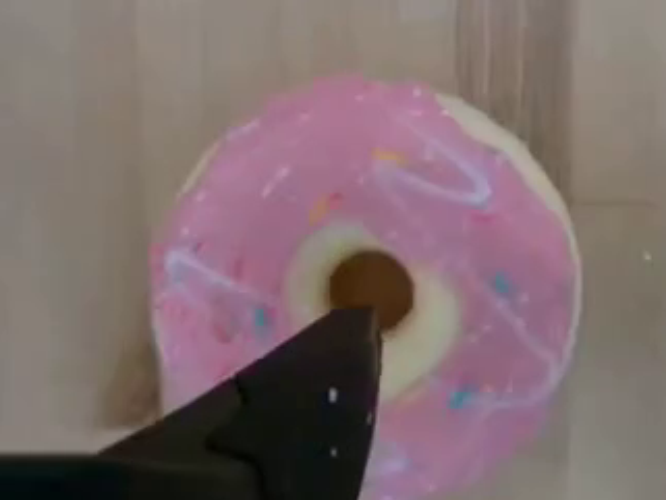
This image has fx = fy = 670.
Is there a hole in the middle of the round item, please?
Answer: Yes, there is.
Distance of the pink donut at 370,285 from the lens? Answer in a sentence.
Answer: Seen from the camera, the pink donut at 370,285 lies at a depth of 14.4 cm.
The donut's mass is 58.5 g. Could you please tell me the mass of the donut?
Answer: The donut's mass is 58.5 g.
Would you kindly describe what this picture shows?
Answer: A dark gripper reaches over a donut with pink icing, pale squiggles and colourful sprinkles, which lies on a light wood-look surface.
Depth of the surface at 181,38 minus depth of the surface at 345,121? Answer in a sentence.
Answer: In this image, the surface at 181,38 is behind the surface at 345,121 by roughly 2.6 cm.
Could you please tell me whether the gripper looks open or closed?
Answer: The gripper appears to be closed, although only its dark tip is clearly in view.
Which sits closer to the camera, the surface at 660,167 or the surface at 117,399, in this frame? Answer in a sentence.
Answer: In the comparison between the surface at 660,167 and the surface at 117,399, the closer to the camera is the surface at 660,167.
